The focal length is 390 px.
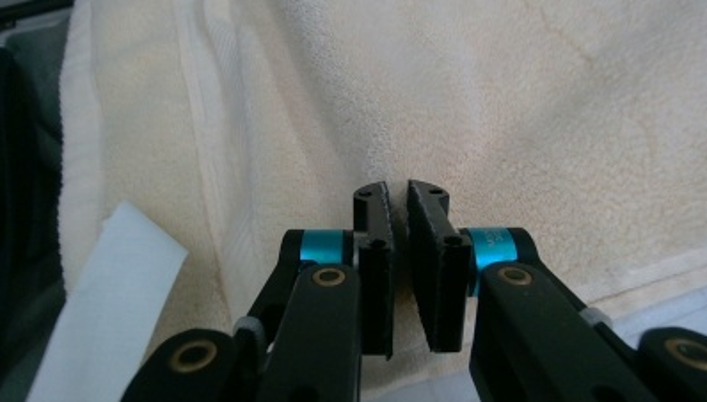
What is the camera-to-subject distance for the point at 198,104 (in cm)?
16.5

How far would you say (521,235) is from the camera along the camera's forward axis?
8.1cm

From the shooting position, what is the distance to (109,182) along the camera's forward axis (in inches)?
6.05

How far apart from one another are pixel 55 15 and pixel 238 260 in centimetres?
146.7

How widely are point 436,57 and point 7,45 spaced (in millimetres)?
355

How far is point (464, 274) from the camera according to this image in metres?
0.077

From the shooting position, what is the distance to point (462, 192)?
12.6 cm

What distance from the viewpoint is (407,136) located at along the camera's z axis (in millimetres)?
134

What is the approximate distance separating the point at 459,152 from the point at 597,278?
0.059m

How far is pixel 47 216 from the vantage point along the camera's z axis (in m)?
0.255

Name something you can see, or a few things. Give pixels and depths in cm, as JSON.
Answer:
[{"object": "towel", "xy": [548, 95], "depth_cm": 15.1}]

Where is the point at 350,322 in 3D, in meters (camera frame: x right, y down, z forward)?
(0.000, 0.018, 0.058)

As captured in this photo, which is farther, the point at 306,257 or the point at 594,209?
the point at 594,209

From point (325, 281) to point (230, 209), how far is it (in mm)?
74

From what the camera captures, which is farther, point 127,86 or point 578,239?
point 127,86

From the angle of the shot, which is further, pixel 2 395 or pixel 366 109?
pixel 2 395

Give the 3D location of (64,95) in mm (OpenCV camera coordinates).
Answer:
(-132, -48, 176)

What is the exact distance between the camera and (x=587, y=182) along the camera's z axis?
0.123 metres
